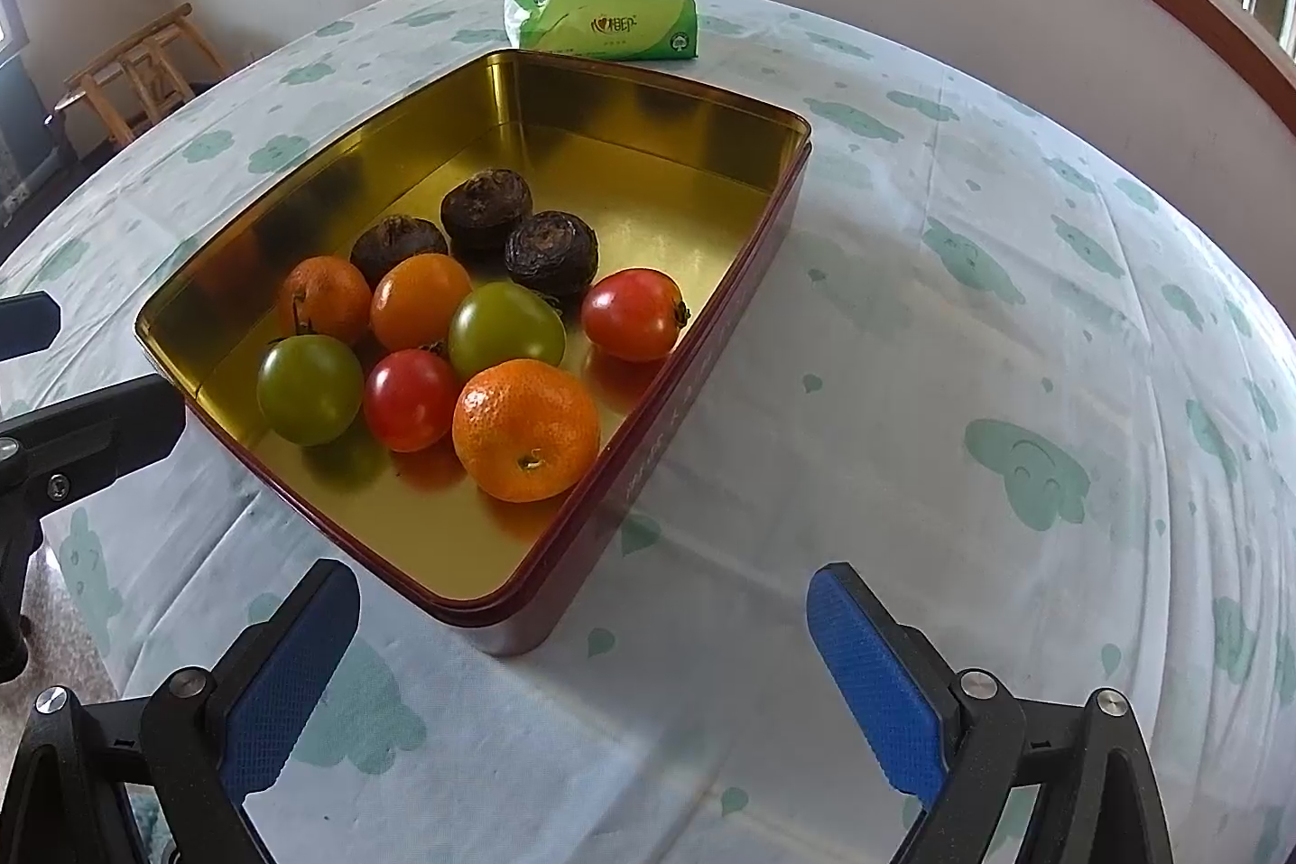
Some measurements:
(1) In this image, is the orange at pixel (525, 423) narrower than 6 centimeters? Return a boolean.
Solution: True
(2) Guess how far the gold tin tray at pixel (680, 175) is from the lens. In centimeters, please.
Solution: 25.8 centimeters
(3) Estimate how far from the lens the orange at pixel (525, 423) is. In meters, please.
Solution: 0.141 meters
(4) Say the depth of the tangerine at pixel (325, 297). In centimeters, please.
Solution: 17.6 centimeters
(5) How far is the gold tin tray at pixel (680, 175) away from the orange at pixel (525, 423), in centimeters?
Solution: 17.9 centimeters
